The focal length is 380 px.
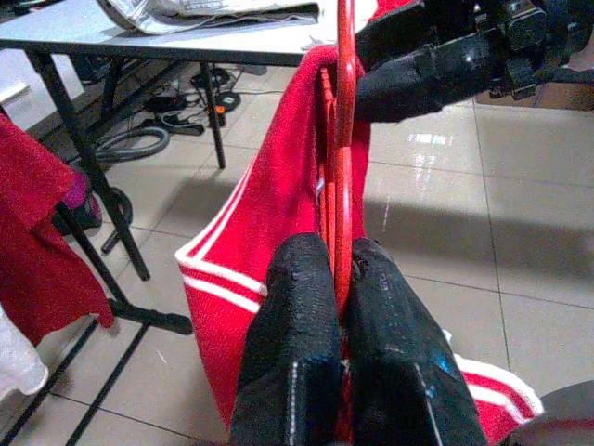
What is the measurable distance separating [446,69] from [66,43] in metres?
0.654

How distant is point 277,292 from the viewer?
0.068 m

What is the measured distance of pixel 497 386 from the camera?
87 mm

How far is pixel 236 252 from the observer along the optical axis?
136mm

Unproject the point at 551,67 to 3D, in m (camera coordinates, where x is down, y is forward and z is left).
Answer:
(-0.064, 0.151, -0.102)

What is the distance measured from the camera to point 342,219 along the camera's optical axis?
0.256 ft

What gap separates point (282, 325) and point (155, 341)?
1.058 m

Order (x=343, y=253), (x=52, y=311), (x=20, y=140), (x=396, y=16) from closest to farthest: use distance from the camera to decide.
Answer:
(x=343, y=253)
(x=396, y=16)
(x=20, y=140)
(x=52, y=311)

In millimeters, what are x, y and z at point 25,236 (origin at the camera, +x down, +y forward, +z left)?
(17, 589, 435)

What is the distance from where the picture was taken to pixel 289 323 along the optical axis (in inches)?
2.38

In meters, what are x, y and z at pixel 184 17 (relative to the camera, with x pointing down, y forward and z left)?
(-0.332, 0.593, 0.186)

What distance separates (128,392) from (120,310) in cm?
21.5

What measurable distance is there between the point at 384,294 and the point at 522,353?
103.5 centimetres

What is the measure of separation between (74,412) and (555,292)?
1264 millimetres

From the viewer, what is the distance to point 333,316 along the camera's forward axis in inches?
2.50

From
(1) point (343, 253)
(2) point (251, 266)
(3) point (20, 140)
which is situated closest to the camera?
(1) point (343, 253)

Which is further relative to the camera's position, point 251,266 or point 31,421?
point 31,421

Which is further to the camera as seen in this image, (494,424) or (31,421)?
(31,421)

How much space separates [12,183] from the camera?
20.88 inches

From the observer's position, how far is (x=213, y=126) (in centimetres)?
138.3

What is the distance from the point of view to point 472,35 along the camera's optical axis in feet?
0.496

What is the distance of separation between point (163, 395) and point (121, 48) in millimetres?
763
